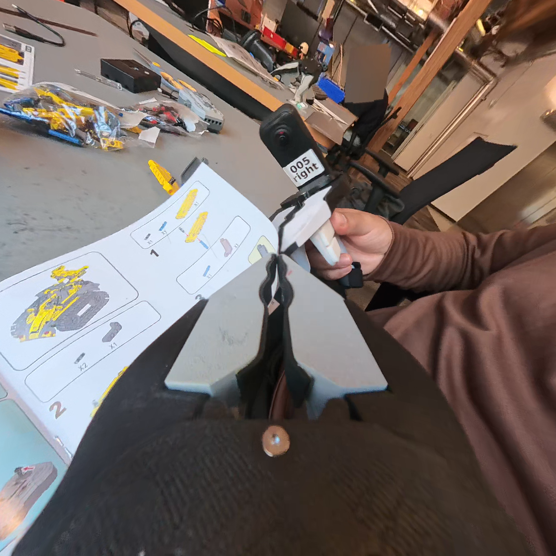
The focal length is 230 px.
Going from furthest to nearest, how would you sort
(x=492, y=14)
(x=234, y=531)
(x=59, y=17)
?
(x=492, y=14), (x=59, y=17), (x=234, y=531)

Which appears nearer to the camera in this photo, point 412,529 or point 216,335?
point 412,529

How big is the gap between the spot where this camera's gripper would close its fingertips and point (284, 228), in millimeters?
34

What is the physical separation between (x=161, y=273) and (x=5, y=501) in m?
0.143

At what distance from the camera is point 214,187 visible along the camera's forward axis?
200 mm

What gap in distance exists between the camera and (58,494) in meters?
0.046

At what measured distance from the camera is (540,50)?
3951 mm

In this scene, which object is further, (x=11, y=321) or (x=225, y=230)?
(x=225, y=230)

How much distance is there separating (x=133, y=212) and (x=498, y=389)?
35.3 cm

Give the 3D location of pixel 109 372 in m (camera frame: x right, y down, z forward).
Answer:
(-0.104, 0.058, 0.143)

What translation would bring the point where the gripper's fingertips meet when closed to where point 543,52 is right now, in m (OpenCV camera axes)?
(4.417, -3.732, 3.725)

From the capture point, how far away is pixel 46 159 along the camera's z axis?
23.1cm

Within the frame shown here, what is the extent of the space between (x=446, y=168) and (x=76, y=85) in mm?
1322

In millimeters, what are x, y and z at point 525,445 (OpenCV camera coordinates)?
(156, 105, 147)

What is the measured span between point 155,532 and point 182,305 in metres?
0.166

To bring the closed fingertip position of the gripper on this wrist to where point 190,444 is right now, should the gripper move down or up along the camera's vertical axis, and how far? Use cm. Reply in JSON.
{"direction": "down", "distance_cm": 5.0}

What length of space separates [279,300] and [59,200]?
22.4 cm

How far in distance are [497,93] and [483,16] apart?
128.8cm

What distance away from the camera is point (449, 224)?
4.780 m

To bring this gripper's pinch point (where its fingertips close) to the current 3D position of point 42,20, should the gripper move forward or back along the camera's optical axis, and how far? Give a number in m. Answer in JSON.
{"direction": "forward", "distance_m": 0.292}

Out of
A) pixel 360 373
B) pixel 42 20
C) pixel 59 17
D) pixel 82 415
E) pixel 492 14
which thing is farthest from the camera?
pixel 492 14

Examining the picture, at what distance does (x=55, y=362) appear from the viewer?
0.429 feet

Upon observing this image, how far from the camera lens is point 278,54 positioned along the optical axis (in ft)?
13.867

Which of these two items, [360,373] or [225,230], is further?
[225,230]

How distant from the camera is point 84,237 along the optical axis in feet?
0.641

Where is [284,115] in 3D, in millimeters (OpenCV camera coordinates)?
(6, -160, 230)

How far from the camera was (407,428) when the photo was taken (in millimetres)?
56
